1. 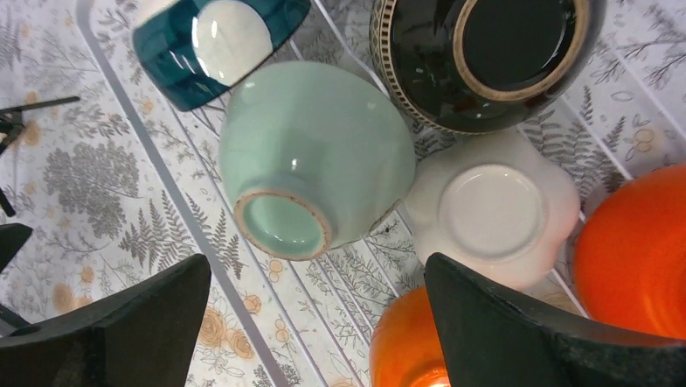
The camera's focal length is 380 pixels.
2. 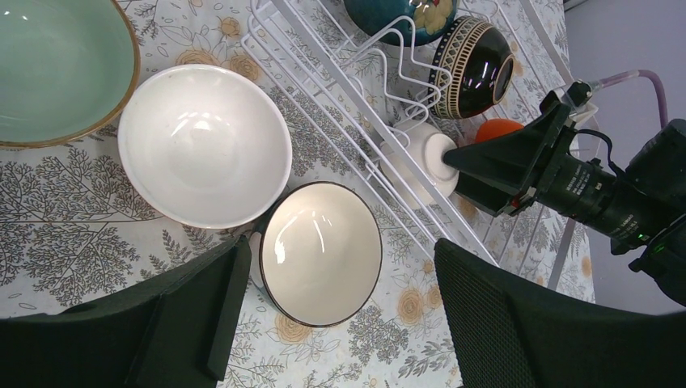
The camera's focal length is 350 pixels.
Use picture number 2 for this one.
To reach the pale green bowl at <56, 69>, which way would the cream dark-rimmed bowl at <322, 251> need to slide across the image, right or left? left
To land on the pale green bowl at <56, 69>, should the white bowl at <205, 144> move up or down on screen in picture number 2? up
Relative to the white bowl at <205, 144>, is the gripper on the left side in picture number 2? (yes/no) no
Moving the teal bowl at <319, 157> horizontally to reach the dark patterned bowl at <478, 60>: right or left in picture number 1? right
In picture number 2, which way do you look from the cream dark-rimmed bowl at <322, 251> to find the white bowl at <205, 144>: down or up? up
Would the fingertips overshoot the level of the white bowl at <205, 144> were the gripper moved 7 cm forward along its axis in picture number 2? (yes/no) no
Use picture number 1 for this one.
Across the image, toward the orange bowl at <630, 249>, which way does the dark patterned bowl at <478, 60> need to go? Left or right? right
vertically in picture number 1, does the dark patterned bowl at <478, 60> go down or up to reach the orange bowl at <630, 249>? down
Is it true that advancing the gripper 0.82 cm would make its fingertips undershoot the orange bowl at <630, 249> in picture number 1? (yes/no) yes
